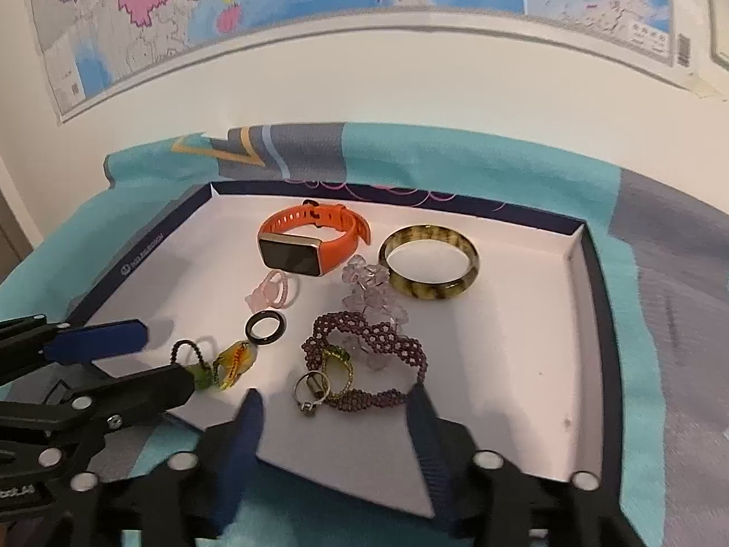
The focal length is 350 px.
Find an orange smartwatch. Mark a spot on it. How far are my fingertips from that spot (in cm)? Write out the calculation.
Where the fingertips would meet: at (336, 404), depth: about 12.9 cm
Orange smartwatch: at (298, 255), depth: about 20.2 cm
Forward = object depth - fingertip depth = 20.2 - 12.9 = 7.3 cm
Right of the fingertips: about -2.2 cm
Down from the fingertips: about -6.9 cm
Distance = sqrt(forward^2 + right^2 + down^2) = sqrt(7.3^2 + (-2.2)^2 + (-6.9)^2) = 10.3 cm
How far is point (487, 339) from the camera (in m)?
0.162
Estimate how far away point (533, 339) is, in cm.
15.7
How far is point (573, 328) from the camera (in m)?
0.156
